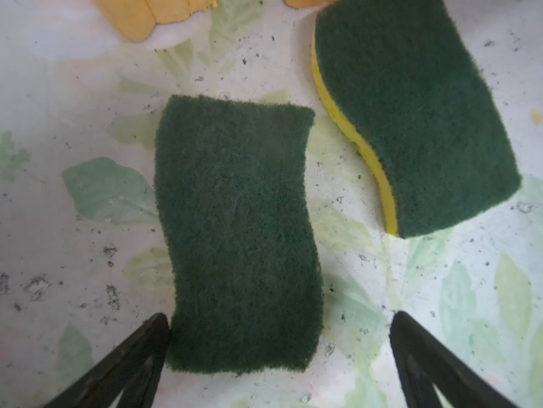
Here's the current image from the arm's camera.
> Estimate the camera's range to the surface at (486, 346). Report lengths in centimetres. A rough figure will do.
Around 13cm.
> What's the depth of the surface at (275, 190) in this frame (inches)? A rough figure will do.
Around 4in.
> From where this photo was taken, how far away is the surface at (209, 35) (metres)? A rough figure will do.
Around 0.12m.
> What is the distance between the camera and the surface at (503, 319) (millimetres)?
Around 126mm.
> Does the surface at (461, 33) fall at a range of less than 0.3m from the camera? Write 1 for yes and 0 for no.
1
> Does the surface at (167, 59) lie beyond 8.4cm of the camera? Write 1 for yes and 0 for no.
1
